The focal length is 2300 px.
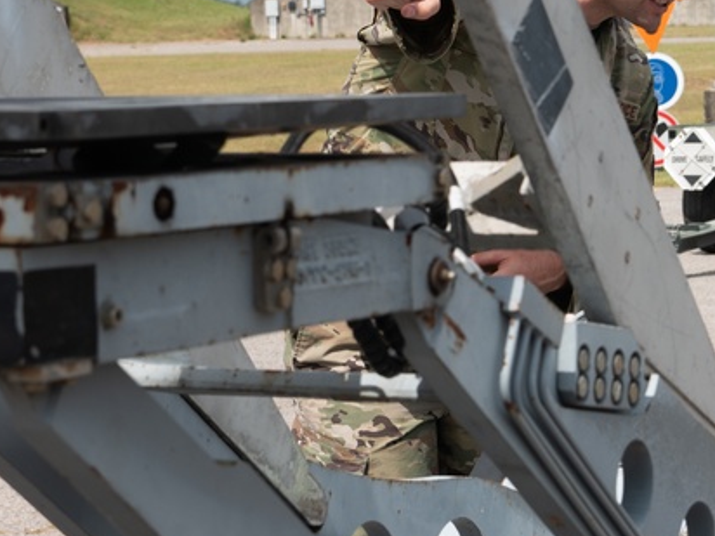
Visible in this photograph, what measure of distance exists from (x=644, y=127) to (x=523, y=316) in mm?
2186

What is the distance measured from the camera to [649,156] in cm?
418

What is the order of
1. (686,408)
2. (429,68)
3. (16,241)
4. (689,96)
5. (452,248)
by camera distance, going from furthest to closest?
1. (689,96)
2. (429,68)
3. (686,408)
4. (452,248)
5. (16,241)

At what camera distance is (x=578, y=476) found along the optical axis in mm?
2400

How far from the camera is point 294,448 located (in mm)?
3071

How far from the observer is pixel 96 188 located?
1761 millimetres

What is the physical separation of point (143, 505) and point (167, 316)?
20 centimetres

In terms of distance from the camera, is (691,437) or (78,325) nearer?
(78,325)

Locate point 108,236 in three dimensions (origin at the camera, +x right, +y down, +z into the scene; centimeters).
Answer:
(-19, -2, 178)

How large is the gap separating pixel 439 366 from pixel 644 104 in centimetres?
234

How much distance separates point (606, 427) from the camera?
2.45 m

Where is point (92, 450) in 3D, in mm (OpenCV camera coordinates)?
(-218, 150, 1896)

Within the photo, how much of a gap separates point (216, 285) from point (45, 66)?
2.78 ft

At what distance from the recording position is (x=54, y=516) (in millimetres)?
2815

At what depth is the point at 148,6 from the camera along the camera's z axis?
78847mm

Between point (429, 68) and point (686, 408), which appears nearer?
point (686, 408)

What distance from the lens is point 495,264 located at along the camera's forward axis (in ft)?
12.2

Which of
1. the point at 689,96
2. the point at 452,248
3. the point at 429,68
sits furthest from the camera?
the point at 689,96

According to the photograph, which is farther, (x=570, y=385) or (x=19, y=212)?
(x=570, y=385)

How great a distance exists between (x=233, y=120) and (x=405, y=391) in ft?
1.58

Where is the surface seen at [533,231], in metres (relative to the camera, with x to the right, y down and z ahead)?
(0.20, -0.04, 2.66)

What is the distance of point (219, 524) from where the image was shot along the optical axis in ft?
6.80

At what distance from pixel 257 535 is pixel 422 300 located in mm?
267
